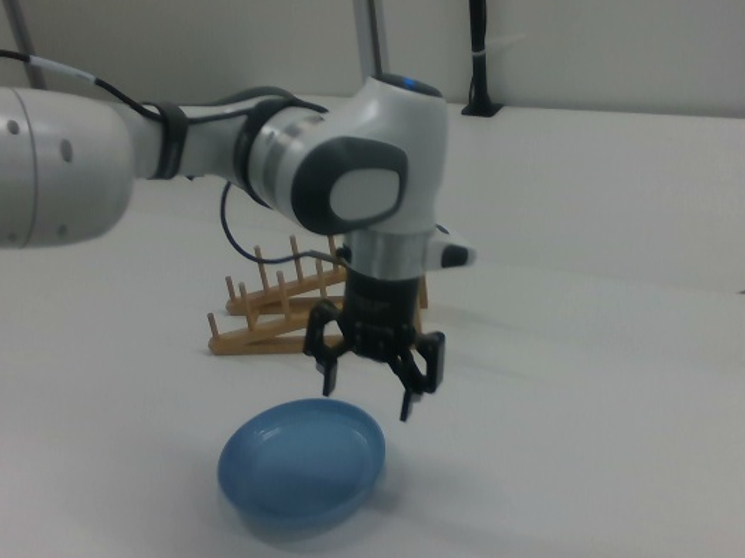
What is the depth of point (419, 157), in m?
0.757
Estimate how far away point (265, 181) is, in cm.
73.7
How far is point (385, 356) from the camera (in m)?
0.867
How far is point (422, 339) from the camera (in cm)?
85.7
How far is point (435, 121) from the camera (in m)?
0.752
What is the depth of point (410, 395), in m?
0.886
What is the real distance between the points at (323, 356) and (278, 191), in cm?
23.8
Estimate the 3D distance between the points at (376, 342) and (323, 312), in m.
0.066
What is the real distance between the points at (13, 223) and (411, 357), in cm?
44.8
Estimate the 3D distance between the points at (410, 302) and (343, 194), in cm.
16.9
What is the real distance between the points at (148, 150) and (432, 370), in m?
0.348
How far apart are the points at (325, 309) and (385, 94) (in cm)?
25.0
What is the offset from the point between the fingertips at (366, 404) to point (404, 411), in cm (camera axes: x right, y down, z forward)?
3.9, 0.3, -3.0
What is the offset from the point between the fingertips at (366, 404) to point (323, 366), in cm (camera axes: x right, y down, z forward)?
-4.5, -4.2, -1.2
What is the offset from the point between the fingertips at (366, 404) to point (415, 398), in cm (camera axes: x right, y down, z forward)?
5.1, -1.1, -3.6
